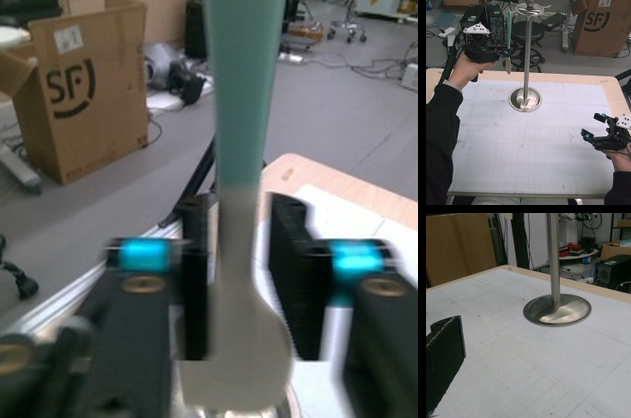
- nearest to cam (the spot at pixel x=406, y=42|the spot at pixel x=129, y=159): The spot at pixel x=129, y=159.
- the spot at pixel x=322, y=281 depth (from camera): 0.3 ft.
- the spot at pixel x=128, y=30 camera distance: 5.2 ft.
